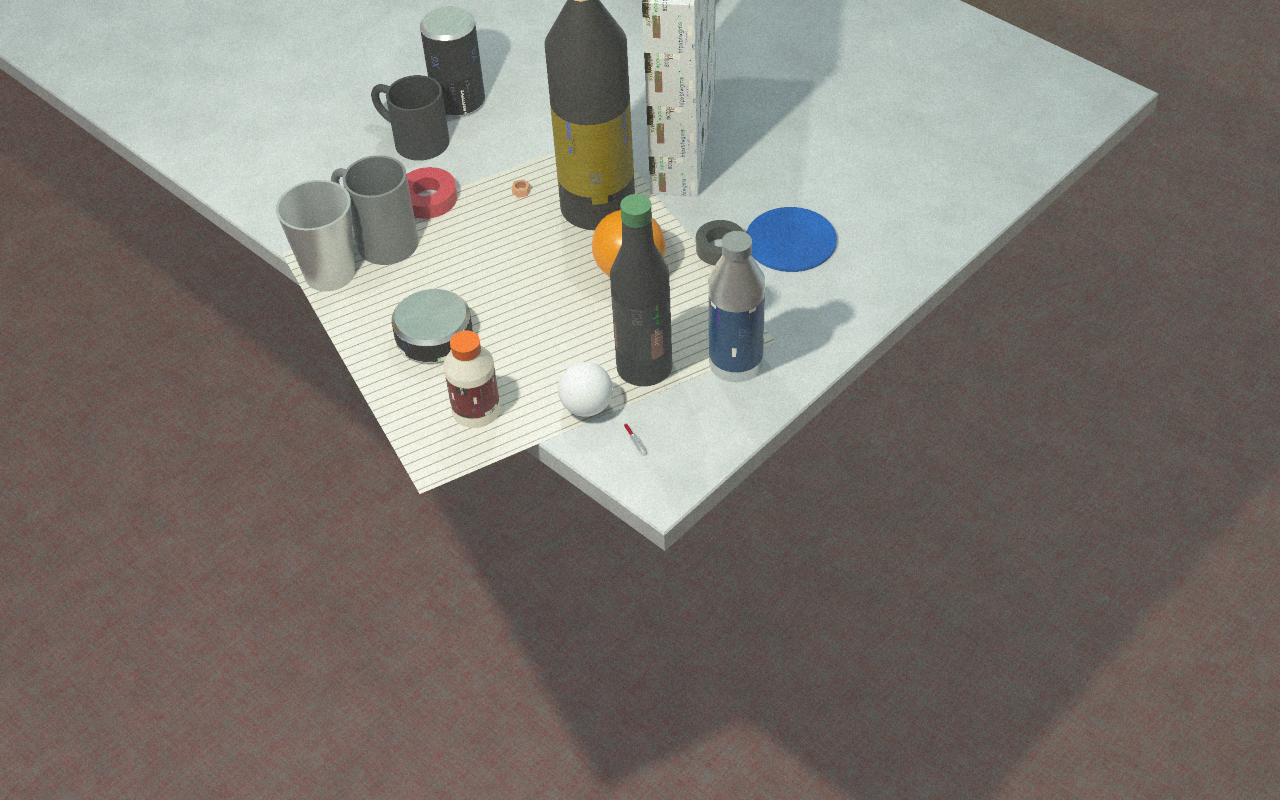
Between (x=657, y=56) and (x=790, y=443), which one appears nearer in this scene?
(x=657, y=56)

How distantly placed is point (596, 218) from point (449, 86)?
0.910 feet

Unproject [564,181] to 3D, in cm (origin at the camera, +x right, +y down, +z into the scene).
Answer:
(-8.5, -24.7, 194.1)

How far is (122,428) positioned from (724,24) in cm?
130.7

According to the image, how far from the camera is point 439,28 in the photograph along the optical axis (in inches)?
80.29

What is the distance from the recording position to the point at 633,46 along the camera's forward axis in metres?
2.201

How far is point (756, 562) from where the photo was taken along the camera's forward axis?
8.753ft

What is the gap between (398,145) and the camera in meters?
2.066

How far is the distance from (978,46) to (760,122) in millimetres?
313

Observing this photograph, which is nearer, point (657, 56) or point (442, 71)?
point (657, 56)

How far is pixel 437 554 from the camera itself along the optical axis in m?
2.701

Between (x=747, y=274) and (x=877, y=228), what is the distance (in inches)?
12.05

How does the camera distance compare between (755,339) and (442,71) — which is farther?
(442,71)

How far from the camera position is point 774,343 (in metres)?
1.849

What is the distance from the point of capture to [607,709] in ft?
8.217

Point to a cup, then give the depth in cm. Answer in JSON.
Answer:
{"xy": [319, 232], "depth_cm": 184.5}

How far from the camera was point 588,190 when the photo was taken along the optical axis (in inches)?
76.01

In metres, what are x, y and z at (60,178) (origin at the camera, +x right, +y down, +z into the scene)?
(-1.124, -0.430, 3.333)
